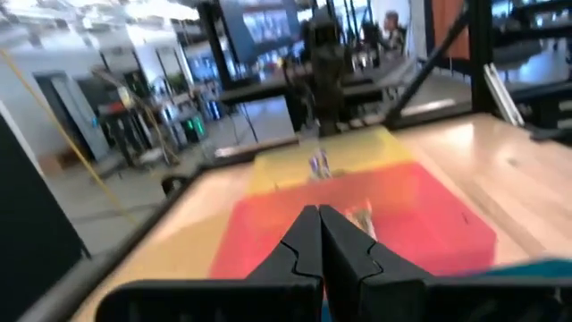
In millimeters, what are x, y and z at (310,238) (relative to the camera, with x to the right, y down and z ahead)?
(6, 20, 77)

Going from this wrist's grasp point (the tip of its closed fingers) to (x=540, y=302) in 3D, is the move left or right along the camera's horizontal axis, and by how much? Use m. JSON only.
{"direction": "right", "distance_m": 0.021}

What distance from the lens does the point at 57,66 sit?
442.5cm

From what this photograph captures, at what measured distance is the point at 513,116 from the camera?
0.585 metres

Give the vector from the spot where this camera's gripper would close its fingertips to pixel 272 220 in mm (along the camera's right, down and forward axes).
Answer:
(-35, 67, 335)

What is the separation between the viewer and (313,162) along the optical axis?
1.710 ft

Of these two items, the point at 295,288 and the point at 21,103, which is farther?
the point at 21,103

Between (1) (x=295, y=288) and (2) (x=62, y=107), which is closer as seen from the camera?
(1) (x=295, y=288)

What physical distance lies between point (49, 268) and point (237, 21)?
2118 mm

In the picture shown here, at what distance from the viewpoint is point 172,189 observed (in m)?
0.741

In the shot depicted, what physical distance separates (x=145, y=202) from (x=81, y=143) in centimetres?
245.4

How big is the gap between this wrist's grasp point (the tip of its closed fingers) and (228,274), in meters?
0.233

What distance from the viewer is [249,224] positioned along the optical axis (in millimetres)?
424

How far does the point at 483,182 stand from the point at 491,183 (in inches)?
0.45

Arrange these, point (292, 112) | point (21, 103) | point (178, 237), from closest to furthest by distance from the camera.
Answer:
point (178, 237)
point (292, 112)
point (21, 103)

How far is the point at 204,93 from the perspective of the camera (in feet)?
16.635

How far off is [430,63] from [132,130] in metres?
4.508

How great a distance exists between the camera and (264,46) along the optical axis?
1316 millimetres

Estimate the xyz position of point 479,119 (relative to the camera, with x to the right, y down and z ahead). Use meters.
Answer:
(0.440, -0.103, 0.661)

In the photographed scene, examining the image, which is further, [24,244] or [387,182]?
[24,244]

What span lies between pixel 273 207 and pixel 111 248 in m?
2.486

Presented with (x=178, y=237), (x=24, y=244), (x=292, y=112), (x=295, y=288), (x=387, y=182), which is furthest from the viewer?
(x=24, y=244)

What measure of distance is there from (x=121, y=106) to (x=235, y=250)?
4.565 metres

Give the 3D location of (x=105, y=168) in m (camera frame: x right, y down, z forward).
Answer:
(-2.913, 0.073, 4.557)

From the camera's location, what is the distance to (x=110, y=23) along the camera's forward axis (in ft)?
15.577

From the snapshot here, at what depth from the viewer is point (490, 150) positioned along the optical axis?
0.508 m

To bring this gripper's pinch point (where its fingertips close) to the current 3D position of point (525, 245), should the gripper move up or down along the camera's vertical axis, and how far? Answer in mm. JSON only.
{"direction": "down", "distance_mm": 68}
